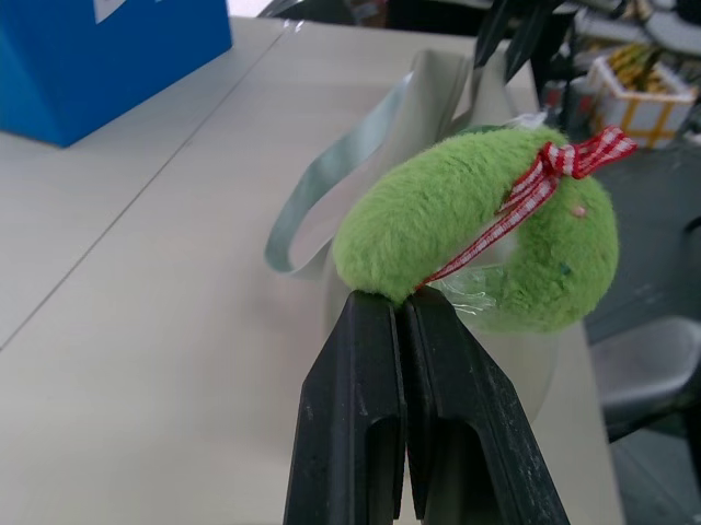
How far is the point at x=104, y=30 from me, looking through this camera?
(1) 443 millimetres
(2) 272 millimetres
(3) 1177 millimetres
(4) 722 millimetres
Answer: 1
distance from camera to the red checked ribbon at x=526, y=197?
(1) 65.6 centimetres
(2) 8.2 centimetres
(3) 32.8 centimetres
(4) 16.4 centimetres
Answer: 2
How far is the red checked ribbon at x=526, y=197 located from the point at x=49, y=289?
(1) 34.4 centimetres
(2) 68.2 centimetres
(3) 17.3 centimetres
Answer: 1
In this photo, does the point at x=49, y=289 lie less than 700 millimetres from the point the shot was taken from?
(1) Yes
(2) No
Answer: 1
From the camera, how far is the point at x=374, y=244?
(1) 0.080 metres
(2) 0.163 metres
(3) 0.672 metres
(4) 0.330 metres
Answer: 1
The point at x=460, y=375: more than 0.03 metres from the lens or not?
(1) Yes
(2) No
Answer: 1
